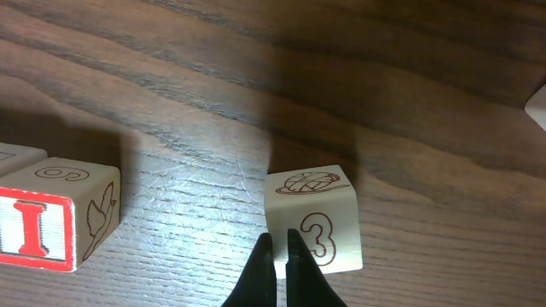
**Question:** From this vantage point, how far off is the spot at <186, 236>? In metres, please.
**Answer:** 0.131 m

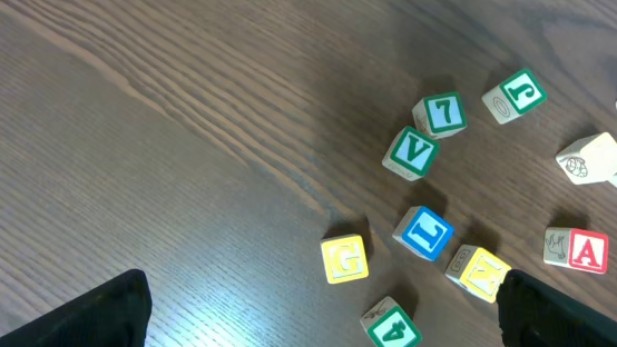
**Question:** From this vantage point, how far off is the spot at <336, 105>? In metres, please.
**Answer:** 0.308 m

